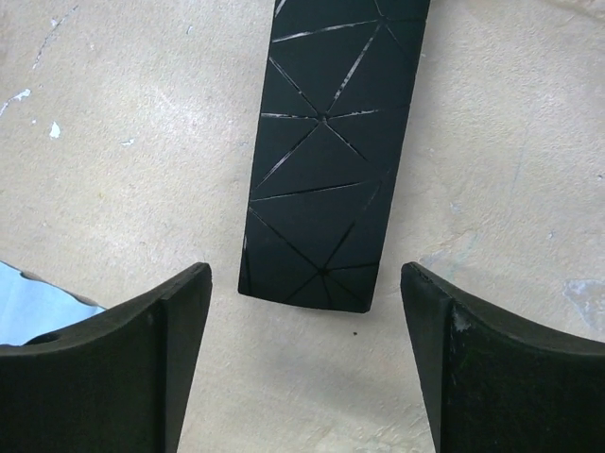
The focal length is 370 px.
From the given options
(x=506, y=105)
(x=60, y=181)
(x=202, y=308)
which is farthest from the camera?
(x=60, y=181)

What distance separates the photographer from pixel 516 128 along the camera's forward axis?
162 mm

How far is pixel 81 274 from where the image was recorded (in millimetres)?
188

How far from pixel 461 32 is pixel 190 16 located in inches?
4.69

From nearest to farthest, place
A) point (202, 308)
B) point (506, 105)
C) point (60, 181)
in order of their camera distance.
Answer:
point (202, 308)
point (506, 105)
point (60, 181)

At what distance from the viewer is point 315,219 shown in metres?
0.141

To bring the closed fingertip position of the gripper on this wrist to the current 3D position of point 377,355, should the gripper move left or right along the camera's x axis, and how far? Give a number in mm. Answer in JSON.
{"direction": "right", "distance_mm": 35}

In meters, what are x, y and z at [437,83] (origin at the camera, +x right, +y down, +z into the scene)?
(0.056, -0.065, 0.161)

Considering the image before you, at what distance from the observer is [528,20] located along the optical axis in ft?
0.507

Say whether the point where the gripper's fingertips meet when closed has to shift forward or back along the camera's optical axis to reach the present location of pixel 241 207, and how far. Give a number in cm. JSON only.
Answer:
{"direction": "forward", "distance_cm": 2.7}

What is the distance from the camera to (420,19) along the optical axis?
0.406 feet

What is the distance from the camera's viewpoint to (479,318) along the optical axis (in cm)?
8.9

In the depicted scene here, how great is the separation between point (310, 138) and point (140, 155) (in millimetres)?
90

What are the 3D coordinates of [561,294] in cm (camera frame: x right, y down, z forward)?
(11.9, 3.0, 17.2)

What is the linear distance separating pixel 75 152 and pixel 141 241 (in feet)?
0.174

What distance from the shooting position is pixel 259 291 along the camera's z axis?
149 millimetres

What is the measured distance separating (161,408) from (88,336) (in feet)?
0.118

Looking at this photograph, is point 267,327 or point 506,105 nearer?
point 506,105

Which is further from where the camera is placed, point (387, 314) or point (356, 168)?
point (387, 314)

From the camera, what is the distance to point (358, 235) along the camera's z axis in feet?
0.461

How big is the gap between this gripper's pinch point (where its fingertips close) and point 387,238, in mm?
47

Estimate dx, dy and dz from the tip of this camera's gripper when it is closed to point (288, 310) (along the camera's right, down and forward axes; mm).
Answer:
(-9, 23, 34)

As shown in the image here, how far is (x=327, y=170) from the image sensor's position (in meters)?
0.138

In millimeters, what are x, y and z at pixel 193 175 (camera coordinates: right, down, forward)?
(-55, -27, 176)

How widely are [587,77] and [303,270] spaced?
14.6 cm

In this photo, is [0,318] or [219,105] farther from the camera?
[0,318]

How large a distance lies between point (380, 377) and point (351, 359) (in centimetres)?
1.8
